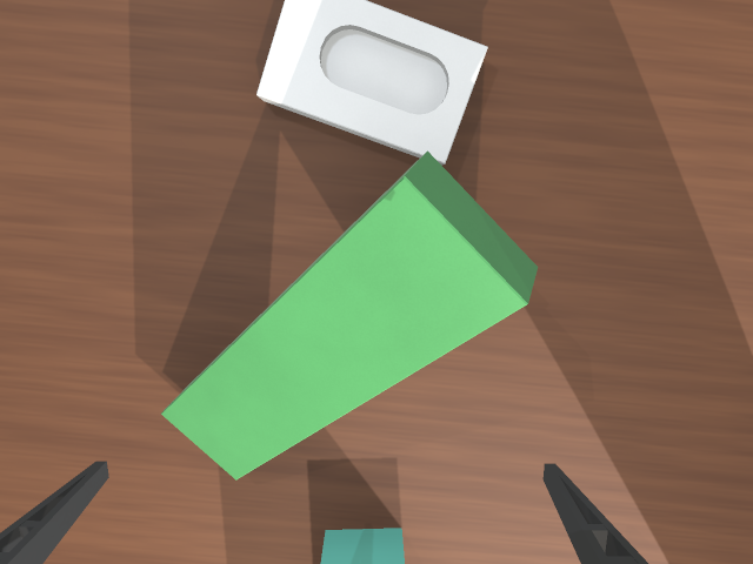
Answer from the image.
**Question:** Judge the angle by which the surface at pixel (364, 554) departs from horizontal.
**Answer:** About 90°.

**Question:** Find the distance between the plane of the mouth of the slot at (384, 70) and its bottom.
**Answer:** About 0.7 centimeters.

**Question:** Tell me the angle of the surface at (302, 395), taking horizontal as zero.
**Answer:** About 32°.

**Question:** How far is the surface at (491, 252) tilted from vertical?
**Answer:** About 32°.

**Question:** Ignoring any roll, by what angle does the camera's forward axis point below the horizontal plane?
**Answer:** About 80°.

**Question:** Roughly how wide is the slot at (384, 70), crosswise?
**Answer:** About 2.7 centimeters.

